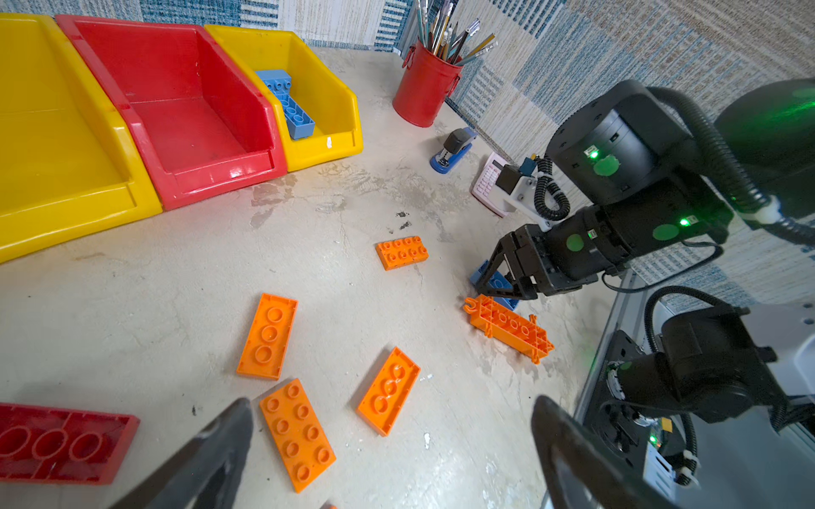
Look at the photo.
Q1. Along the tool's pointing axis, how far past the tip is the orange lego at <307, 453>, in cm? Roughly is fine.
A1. 6cm

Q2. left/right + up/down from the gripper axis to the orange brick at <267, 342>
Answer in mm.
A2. 100mm left / 85mm down

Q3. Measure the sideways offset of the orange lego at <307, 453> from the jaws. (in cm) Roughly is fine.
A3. 6cm left

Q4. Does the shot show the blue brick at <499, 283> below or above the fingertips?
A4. above

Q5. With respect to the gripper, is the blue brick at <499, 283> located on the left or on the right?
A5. right

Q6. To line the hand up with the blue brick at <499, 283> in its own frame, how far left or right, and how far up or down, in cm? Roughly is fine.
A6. 14cm right / 12cm down

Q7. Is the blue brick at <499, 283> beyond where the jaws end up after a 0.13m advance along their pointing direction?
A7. yes

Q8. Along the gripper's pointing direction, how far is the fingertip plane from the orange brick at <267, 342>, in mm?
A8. 117mm

